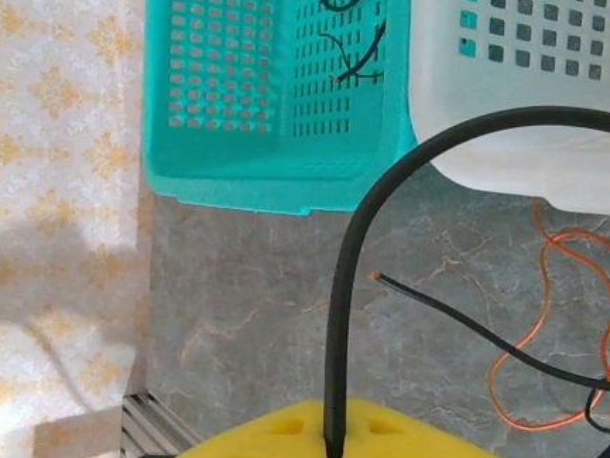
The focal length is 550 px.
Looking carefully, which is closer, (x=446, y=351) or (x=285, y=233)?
(x=446, y=351)

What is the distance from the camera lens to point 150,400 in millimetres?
727

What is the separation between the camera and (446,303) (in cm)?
32.5

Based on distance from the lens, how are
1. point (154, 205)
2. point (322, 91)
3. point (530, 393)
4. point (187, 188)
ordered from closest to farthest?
point (530, 393) → point (187, 188) → point (322, 91) → point (154, 205)

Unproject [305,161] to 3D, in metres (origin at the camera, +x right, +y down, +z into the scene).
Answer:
(0.001, -0.048, 0.393)

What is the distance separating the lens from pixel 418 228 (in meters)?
0.341

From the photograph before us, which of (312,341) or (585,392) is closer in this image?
(585,392)

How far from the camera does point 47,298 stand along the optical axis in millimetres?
694

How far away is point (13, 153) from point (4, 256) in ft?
0.392

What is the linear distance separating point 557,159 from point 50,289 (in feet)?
2.180

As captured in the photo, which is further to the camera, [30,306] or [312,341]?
[30,306]

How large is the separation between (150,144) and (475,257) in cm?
24.3

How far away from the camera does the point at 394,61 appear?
0.695 feet

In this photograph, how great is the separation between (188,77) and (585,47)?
0.282 m

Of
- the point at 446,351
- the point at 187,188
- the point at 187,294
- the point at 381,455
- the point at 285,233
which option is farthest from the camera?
the point at 187,294

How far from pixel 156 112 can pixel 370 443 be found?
0.371 meters

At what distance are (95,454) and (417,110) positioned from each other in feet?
2.385

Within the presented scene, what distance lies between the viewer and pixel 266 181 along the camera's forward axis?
0.287 meters

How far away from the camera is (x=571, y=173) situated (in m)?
0.156

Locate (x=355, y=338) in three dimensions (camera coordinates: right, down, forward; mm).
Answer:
(36, 77, 390)

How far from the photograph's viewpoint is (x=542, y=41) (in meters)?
0.218

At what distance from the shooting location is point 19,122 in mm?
649

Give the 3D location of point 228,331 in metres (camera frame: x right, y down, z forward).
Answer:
(-0.073, 0.098, 0.536)
